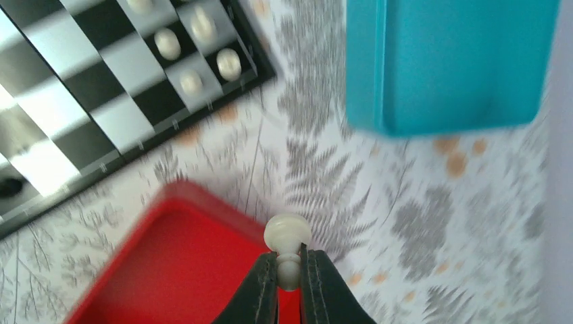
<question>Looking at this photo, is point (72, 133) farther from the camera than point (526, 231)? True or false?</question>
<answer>false</answer>
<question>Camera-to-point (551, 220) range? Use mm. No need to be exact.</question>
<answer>around 411 millimetres</answer>
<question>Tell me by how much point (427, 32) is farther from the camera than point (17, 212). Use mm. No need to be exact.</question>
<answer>around 76 millimetres</answer>
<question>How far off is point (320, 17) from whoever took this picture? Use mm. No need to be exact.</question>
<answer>around 261 millimetres</answer>
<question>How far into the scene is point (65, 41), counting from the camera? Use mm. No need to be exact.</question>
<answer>around 200 millimetres</answer>
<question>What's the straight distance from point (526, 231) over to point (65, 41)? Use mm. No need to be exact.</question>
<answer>around 572 millimetres</answer>
